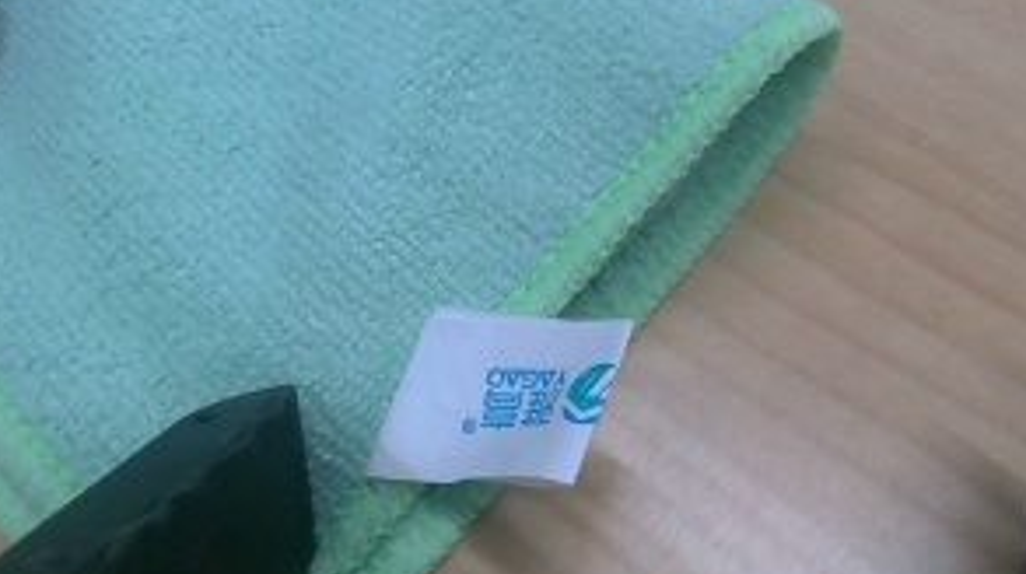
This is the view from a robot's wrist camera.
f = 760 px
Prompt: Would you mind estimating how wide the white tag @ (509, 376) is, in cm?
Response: 2.3

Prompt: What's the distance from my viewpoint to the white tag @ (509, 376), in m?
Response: 0.081

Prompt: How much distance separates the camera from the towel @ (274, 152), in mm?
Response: 96

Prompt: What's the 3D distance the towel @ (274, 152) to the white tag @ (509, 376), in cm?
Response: 4.6

